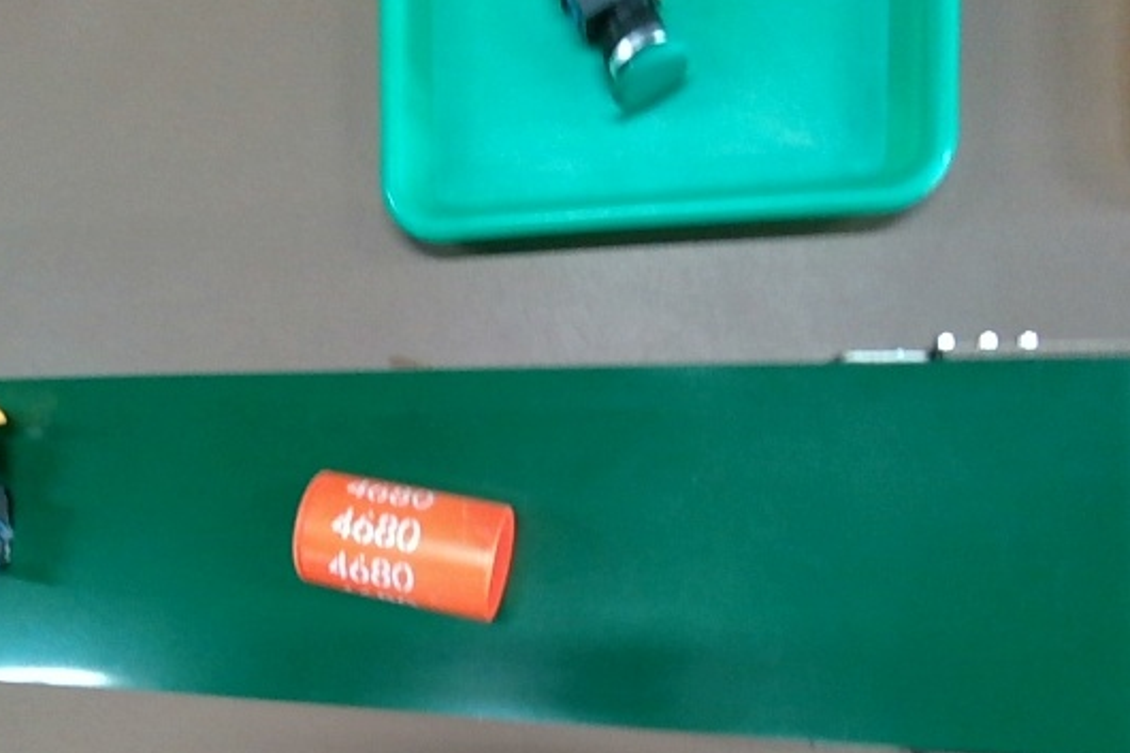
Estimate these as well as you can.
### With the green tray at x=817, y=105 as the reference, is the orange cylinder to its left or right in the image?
Left.

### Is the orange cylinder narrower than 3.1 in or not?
Yes.

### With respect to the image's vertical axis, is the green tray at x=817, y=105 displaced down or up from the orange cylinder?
Up.

